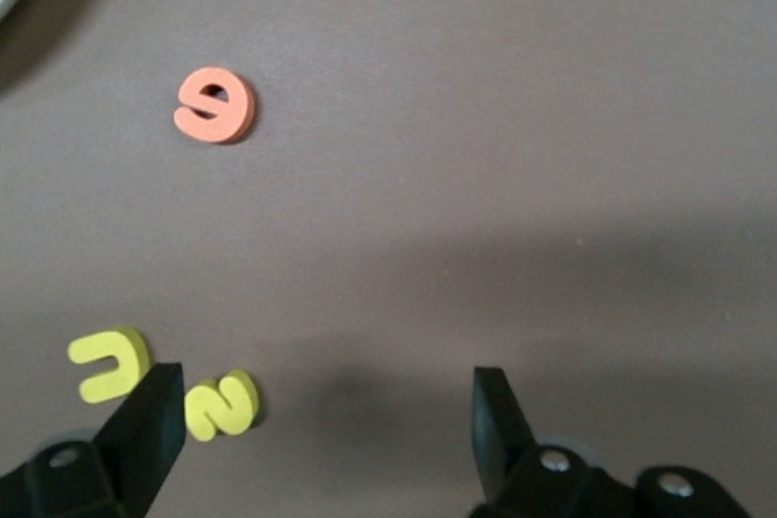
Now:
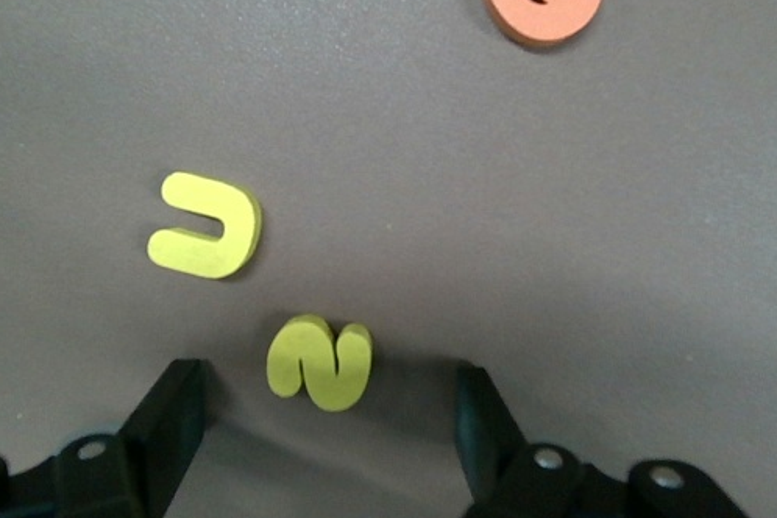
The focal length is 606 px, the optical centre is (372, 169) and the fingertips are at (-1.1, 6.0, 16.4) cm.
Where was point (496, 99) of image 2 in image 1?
[244, 178]
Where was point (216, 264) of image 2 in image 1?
[124, 383]
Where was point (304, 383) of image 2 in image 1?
[216, 425]
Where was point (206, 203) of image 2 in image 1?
[99, 350]
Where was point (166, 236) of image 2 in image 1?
[87, 383]
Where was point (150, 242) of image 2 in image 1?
[80, 391]
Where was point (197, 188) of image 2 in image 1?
[89, 343]
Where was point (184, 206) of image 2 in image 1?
[88, 359]
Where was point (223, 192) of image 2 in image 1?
[106, 337]
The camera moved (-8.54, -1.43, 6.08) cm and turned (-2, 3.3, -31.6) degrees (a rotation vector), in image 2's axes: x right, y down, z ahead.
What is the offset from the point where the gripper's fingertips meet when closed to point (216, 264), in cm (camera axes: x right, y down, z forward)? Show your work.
Match in image 1: (124, 383)
Lens distortion: small
Without the rotation = (124, 383) rotated by (2, -3.3, 31.6) degrees = (13, 193)
Disparity in x = 13 - 216 = -203 px
Pixels from centre = 13 - 372 = -359 px
Depth = (focal length * move right - pixels from centre * move ahead) / disparity = (606 * (-8.54) - (-359) * 6.08) / (-203) = (-5175.24 - (-2182.72)) / (-203) = -2992.52 / (-203) = 14.7 cm
Right of the camera = (x - centre x) * depth / focal length = (216 - 372) * 14.7 / 606 = -3.8 cm
Down from the camera = (y - centre y) * depth / focal length = (264 - 169) * 14.7 / 606 = 2.3 cm
From the fingertips = (right, down, depth) - fingertips = (-3.8, 2.3, 14.7) - (-1.1, 6.0, 16.4) = (-2.7, -3.7, -1.7) cm
Between the fingers? no
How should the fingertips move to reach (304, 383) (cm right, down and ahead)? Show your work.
Match in image 1: (216, 425)
Lens distortion: small
Without the rotation = (216, 425) rotated by (2, -3.3, 31.6) degrees = (74, 277)
Disparity in x = 74 - 304 = -230 px
Pixels from centre = 74 - 372 = -298 px
Depth = (focal length * move right - pixels from centre * move ahead) / disparity = (606 * (-8.54) - (-298) * 6.08) / (-230) = (-5175.24 - (-1811.84)) / (-230) = -3363.4 / (-230) = 14.6 cm
Right of the camera = (x - centre x) * depth / focal length = (304 - 372) * 14.6 / 606 = -1.6 cm
Down from the camera = (y - centre y) * depth / focal length = (383 - 169) * 14.6 / 606 = 5.2 cm
From the fingertips = (right, down, depth) - fingertips = (-1.6, 5.2, 14.6) - (-1.1, 6.0, 16.4) = (-0.5, -0.8, -1.8) cm
Between the fingers? yes
